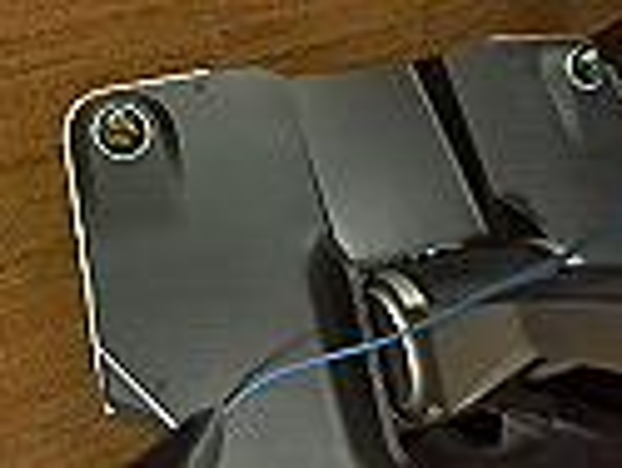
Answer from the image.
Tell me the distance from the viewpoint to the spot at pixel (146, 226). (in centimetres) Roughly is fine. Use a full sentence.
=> The estimated depth of the spot at pixel (146, 226) from the camera is 41 cm.
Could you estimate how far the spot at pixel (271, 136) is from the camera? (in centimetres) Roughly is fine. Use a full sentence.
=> From the lens, the spot at pixel (271, 136) is about 46 cm away.
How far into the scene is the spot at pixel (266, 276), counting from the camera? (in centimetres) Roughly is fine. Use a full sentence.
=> From where the picture was taken, the spot at pixel (266, 276) is about 42 cm away.
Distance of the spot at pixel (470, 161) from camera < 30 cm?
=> No.
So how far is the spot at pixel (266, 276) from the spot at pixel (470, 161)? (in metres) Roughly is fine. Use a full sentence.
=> The distance separating the spot at pixel (266, 276) and the spot at pixel (470, 161) is roughly 0.28 m.
